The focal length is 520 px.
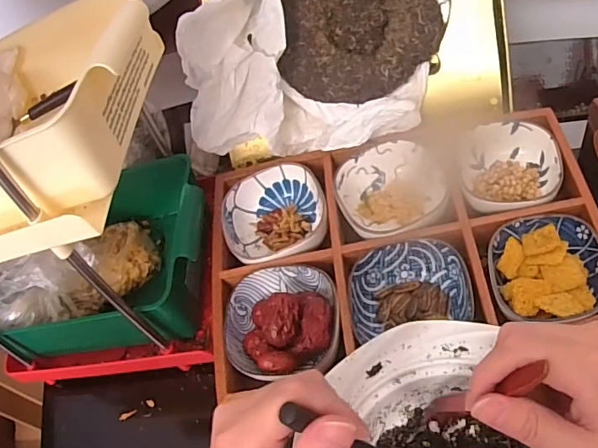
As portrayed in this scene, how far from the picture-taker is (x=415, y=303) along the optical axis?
0.40 metres

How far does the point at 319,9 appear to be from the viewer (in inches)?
18.07

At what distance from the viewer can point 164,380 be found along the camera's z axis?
459 mm

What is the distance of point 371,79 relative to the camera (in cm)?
46.6

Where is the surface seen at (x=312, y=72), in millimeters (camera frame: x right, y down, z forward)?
(7, -141, 475)

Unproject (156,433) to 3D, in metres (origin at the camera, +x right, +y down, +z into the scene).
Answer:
(-0.142, 0.181, 0.433)

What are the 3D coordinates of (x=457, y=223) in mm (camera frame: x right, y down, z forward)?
(127, -1, 403)

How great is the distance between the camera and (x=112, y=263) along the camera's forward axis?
1.581ft

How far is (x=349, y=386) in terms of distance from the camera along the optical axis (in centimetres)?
34.6

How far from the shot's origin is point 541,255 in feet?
1.21

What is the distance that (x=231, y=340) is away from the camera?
0.41 metres

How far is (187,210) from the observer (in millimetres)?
448
